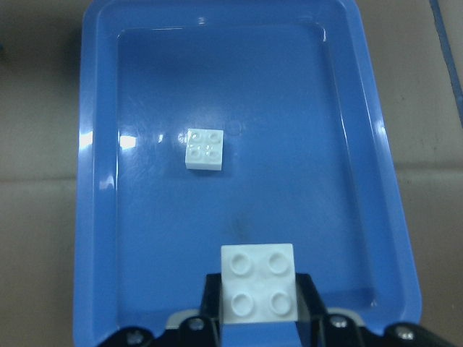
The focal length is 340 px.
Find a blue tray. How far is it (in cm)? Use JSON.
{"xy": [273, 72], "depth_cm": 34.0}
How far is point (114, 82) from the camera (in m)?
0.33
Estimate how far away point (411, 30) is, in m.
0.36
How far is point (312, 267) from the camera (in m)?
0.29
